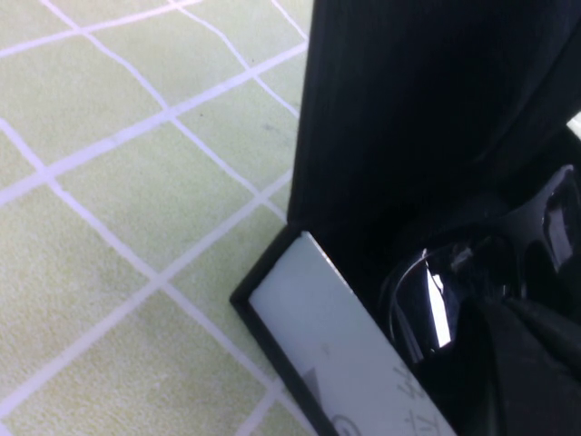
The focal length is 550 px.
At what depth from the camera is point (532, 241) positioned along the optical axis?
0.528 ft

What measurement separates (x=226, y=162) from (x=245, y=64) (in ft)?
0.18

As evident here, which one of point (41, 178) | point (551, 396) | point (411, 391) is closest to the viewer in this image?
point (551, 396)

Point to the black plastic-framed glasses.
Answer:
(472, 282)

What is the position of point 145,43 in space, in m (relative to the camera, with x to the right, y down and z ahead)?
(-0.048, -0.062, 0.187)

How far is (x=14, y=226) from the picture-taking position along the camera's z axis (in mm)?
127

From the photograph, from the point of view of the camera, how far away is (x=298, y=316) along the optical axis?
0.425ft

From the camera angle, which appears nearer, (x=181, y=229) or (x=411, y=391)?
(x=411, y=391)

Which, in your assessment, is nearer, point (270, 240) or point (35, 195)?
point (35, 195)

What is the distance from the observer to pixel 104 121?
158 mm

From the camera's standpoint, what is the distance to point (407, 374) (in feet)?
0.38

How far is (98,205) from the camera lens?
14.1 centimetres

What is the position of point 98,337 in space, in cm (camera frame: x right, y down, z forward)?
(-4.2, 2.5, 12.1)

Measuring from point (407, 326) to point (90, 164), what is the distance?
93mm

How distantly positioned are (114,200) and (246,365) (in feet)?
0.18

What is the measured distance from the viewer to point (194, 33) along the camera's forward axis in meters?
0.20

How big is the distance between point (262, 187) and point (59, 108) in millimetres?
62

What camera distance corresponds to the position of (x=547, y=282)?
16.0 centimetres
